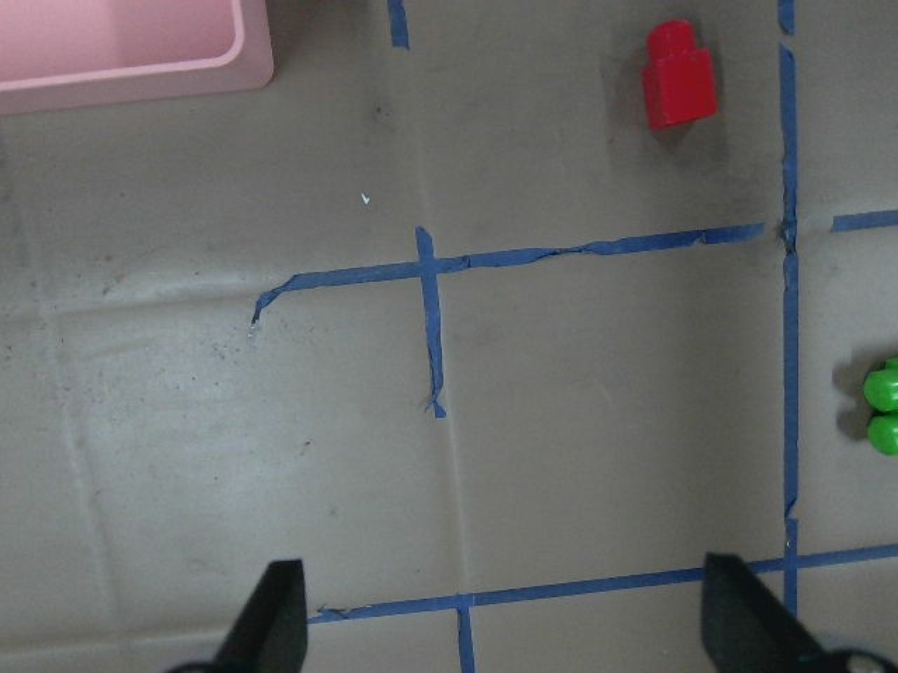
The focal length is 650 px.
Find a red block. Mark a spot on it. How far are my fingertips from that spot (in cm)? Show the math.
Where the fingertips would meet: at (499, 571), depth ≈ 16.0 cm
Red block: at (678, 77), depth ≈ 37.3 cm
Ahead = object depth − fingertip depth = 37.3 − 16.0 = 21.3 cm
Right of the fingertips ≈ 11.8 cm
Down from the fingertips ≈ -20.6 cm
Straight-line distance = √(ahead² + right² + down²) = √(21.3² + 11.8² + (-20.6)²) = 31.9 cm
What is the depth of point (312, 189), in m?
0.410
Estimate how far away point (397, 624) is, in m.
0.470
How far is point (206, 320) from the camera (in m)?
0.424
